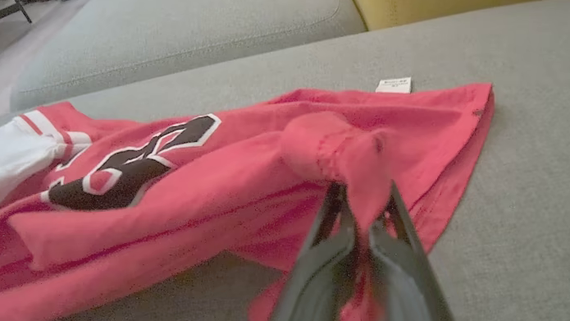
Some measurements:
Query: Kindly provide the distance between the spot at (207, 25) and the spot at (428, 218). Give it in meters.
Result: 0.516 meters
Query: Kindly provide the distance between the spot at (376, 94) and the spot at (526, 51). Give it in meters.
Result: 0.146 meters
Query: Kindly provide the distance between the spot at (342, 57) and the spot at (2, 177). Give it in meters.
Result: 0.269 meters
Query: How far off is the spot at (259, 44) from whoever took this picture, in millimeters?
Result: 599 millimeters
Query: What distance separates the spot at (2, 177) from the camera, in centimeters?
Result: 26.0 centimeters
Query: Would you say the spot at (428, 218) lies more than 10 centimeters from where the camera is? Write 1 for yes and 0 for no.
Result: 1
